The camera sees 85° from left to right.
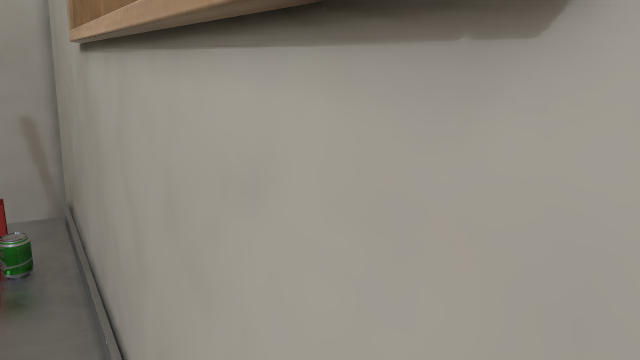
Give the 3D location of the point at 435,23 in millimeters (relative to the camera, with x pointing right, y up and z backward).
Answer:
(38, 52, -115)

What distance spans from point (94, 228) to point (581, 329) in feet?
3.108

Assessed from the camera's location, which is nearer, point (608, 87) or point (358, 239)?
point (608, 87)

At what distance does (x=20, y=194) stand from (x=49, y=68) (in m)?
0.491

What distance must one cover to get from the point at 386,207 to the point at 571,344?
0.069 m

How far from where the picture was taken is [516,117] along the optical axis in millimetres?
99

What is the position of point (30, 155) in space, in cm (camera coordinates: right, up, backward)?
(-109.5, 9.3, -131.7)

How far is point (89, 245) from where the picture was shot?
929 mm

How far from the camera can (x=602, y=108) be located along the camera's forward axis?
0.084 meters

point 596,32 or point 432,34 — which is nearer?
point 596,32

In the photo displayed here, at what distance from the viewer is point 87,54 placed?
672mm

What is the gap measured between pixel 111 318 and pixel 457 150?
33.43 inches

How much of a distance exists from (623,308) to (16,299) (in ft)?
3.825

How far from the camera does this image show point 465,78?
0.357 feet

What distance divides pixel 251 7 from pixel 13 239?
1.096 m

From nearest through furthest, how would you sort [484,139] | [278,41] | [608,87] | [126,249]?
[608,87] < [484,139] < [278,41] < [126,249]

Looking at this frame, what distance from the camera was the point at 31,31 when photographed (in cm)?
122.9

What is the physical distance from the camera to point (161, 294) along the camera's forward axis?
41.1 centimetres

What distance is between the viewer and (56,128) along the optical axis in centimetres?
134.6

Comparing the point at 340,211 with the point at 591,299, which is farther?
the point at 340,211

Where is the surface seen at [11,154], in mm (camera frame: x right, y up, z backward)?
(-1136, 94, -1281)

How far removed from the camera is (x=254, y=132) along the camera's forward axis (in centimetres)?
21.2

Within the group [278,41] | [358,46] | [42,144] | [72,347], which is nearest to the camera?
[358,46]
